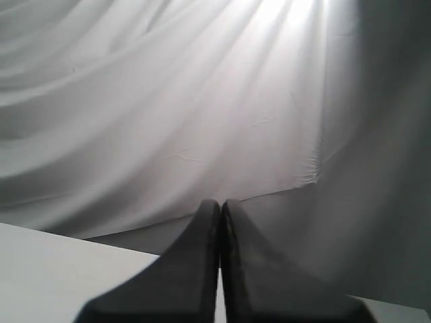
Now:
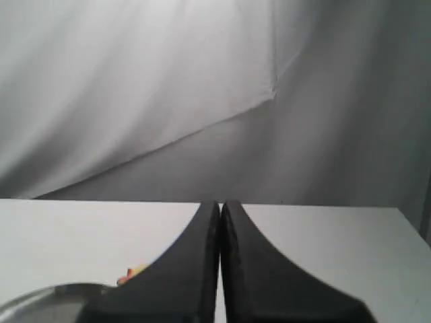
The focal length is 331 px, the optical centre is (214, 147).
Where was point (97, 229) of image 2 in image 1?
hidden
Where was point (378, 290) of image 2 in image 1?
out of view
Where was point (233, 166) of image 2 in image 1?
[273, 237]
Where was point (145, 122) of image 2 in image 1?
[199, 186]
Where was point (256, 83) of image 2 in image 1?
[303, 166]
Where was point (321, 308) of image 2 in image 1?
on the gripper
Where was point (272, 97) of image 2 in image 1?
[315, 181]
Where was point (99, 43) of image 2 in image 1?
[173, 117]
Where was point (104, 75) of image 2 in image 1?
[172, 143]
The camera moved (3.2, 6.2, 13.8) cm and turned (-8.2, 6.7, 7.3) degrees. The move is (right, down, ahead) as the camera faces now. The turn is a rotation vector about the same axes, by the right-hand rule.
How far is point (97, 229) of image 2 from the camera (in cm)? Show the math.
Match in image 1: hidden, so can't triangulate
Depth ≈ 68.6 cm
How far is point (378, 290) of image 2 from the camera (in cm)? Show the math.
Match in image 1: out of view, so can't triangulate
Depth ≈ 51.0 cm
